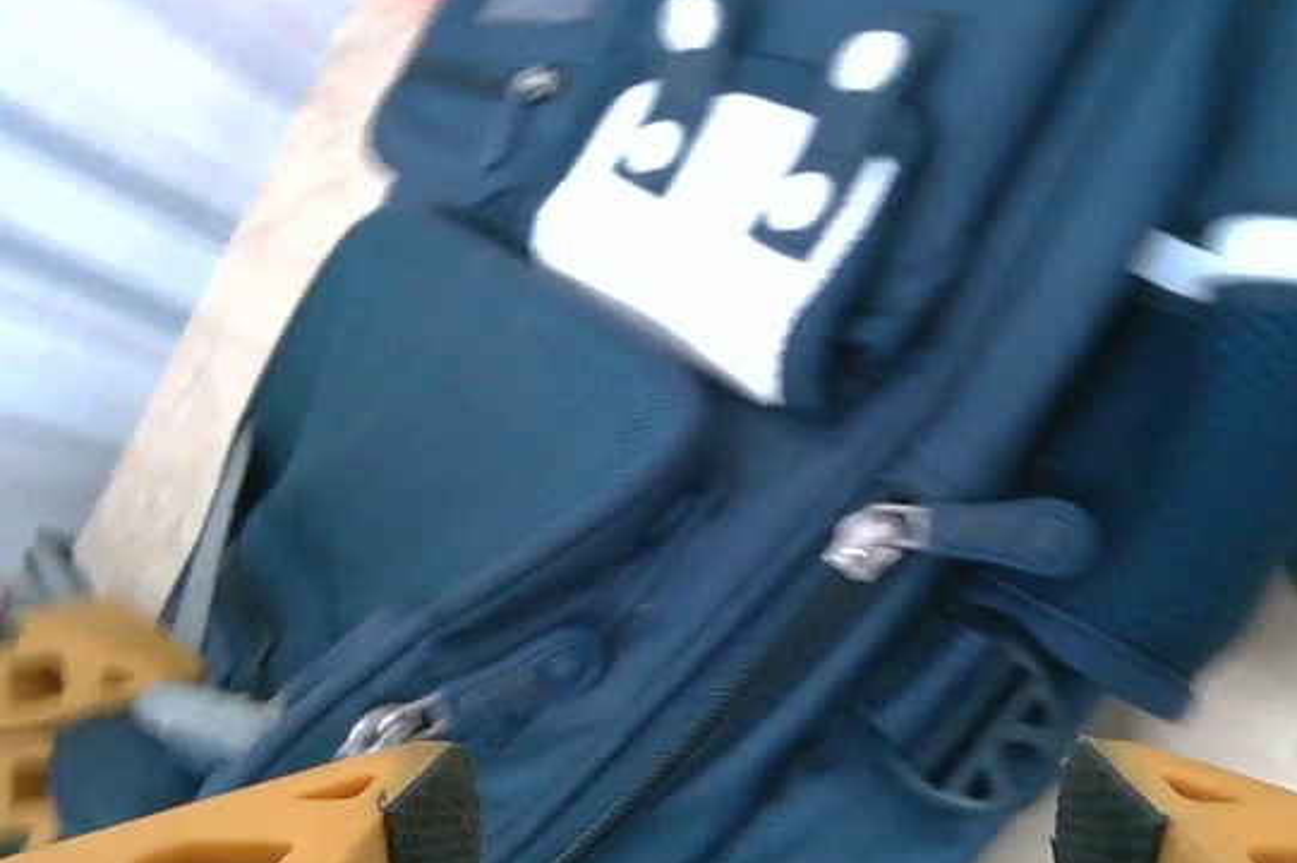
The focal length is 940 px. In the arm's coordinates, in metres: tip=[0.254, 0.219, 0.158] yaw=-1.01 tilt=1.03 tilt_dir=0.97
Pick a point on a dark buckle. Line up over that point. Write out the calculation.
Dark buckle: pixel (984, 739)
Spot straight below the gripper: (970, 828)
Offset right in the picture ≈ -0.011 m
Offset up in the picture ≈ 0.018 m
Picture right, in the arm's axes = (cos(yaw), sin(yaw)) = (cos(-1.01), sin(-1.01)) = (0.532, -0.847)
Picture up, in the arm's axes = (-sin(yaw), cos(yaw)) = (0.847, 0.532)
Move = offset right · picture right + offset up · picture up = -0.011 · (0.532, -0.847) + 0.018 · (0.847, 0.532) = (0.009, 0.019) m
Target = tip + move = (0.254, 0.219) + (0.009, 0.019) = (0.263, 0.238) m
Length of the move = √(0.009² + 0.019²) = 0.021 m
Already lined up (within 0.02 m)? 0.021 ≥ 0.02, so no
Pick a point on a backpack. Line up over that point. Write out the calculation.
Backpack: pixel (720, 451)
Spot straight below the gripper: (970, 828)
Offset right in the picture ≈ -0.052 m
Offset up in the picture ≈ 0.077 m
Picture right, in the arm's axes = (cos(yaw), sin(yaw)) = (cos(-1.01), sin(-1.01)) = (0.532, -0.847)
Picture up, in the arm's axes = (-sin(yaw), cos(yaw)) = (0.847, 0.532)
Move = offset right · picture right + offset up · picture up = -0.052 · (0.532, -0.847) + 0.077 · (0.847, 0.532) = (0.038, 0.085) m
Target = tip + move = (0.254, 0.219) + (0.038, 0.085) = (0.292, 0.304) m
Length of the move = √(0.038² + 0.085²) = 0.093 m
Already lined up (within 0.02 m)? 0.093 ≥ 0.02, so no
